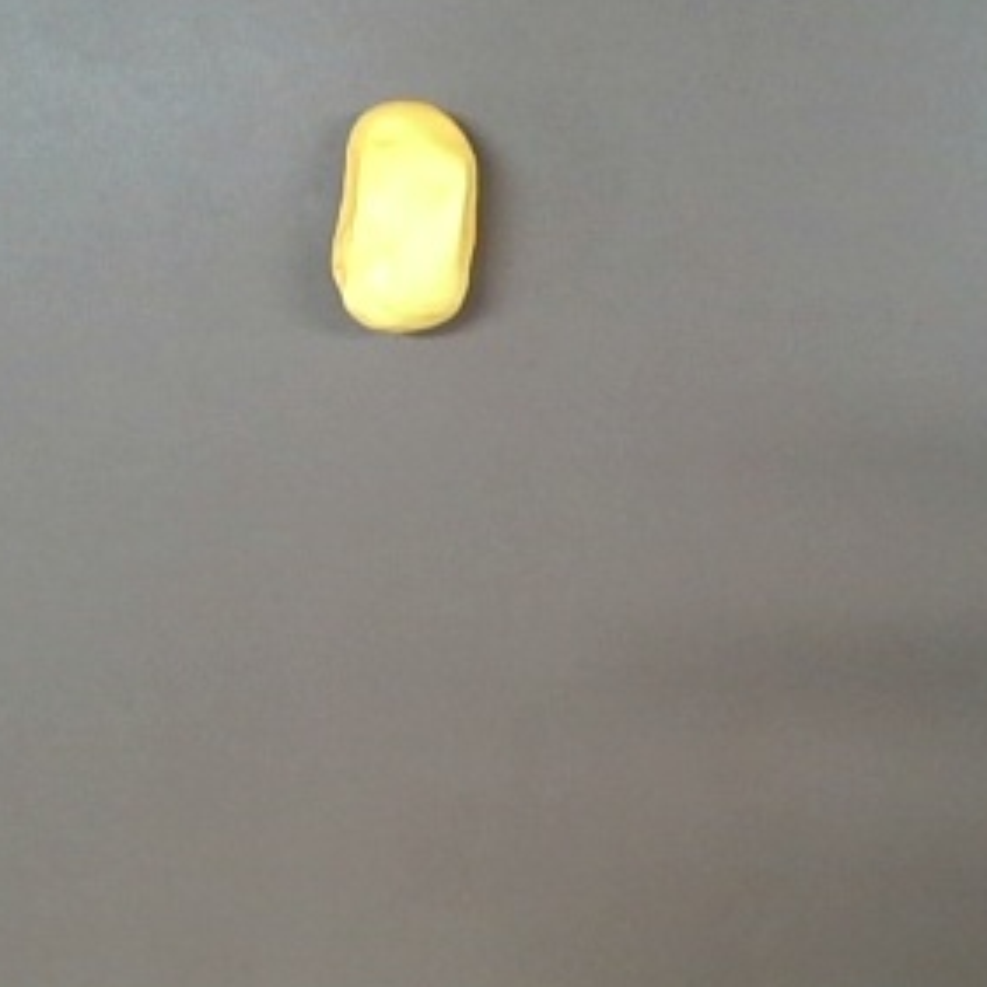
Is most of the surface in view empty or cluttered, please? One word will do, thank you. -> Empty
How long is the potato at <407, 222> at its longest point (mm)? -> 95 mm
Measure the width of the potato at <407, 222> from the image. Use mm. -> 61 mm
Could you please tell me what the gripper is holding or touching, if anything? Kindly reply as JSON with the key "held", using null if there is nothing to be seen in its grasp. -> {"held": null}
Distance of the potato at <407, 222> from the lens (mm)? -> 554 mm
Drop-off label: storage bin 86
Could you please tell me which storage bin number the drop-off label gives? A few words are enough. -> Storage bin 86
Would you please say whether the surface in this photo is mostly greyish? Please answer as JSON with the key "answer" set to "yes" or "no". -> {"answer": "yes"}
